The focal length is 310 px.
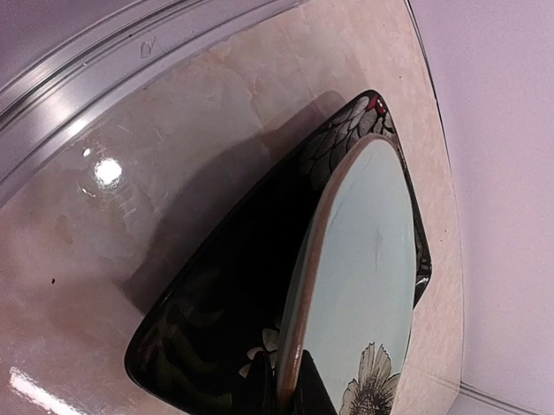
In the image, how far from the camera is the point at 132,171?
11.6cm

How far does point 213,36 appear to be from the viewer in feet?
0.430

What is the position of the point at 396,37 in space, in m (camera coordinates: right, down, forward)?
(0.100, -0.143, 0.222)

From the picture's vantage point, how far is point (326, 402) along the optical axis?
0.209 feet

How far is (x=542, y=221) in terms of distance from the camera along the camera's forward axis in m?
0.303

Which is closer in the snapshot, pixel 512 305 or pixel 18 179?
pixel 18 179

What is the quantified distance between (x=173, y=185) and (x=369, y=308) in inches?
5.18

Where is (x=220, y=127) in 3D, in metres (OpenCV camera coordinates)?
(-0.026, -0.037, 0.139)

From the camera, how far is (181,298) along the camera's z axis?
0.344ft

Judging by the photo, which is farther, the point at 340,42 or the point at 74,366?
the point at 340,42

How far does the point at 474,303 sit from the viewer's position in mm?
512

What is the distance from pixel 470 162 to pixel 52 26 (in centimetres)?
41.9

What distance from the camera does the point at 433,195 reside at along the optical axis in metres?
0.299

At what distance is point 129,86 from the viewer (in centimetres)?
11.2

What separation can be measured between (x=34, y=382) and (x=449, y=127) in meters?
0.432

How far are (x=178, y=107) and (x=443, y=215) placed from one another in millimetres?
319

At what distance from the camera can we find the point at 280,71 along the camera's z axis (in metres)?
0.155

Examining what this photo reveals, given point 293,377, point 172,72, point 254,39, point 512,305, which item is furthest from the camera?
point 512,305

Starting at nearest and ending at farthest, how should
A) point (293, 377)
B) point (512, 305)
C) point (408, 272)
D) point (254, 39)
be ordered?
point (293, 377) < point (254, 39) < point (408, 272) < point (512, 305)

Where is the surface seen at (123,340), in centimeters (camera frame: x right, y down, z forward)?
(-7.0, 6.0, 12.1)

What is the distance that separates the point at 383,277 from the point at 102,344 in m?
0.161

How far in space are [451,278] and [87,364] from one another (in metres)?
0.438

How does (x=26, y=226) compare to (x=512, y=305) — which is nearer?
(x=26, y=226)
